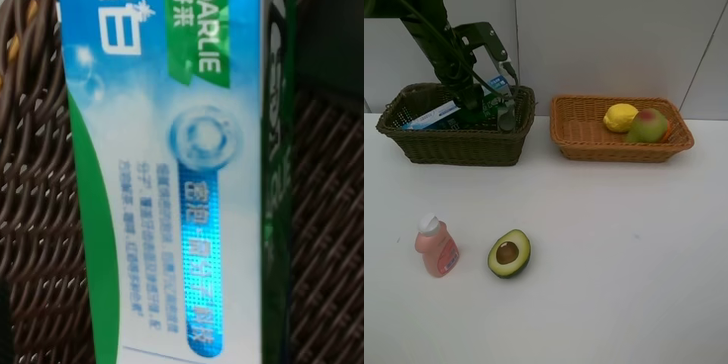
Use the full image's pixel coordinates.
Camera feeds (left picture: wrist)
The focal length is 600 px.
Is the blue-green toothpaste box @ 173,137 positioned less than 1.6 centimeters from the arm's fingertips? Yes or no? No.
